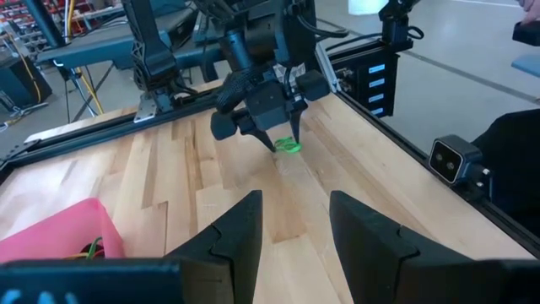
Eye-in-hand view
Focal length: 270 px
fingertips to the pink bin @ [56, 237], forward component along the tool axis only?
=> 0.198m
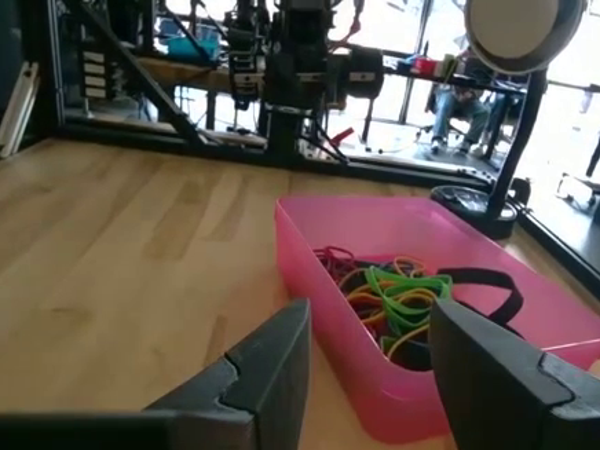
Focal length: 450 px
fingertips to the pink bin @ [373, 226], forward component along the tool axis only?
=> 0.372m
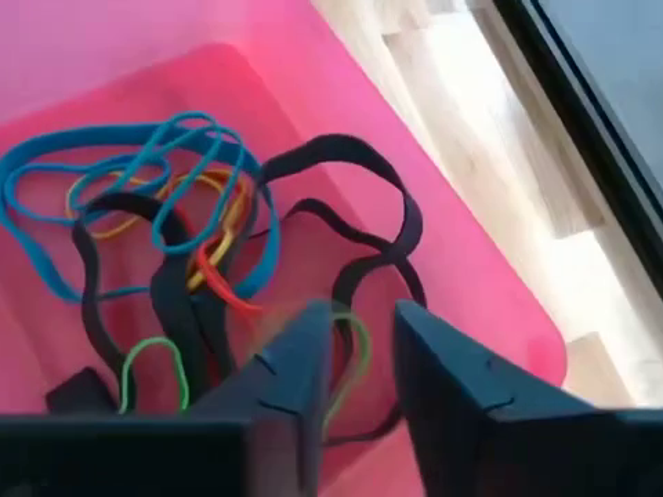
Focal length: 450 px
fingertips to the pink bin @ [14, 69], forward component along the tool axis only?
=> 0.130m
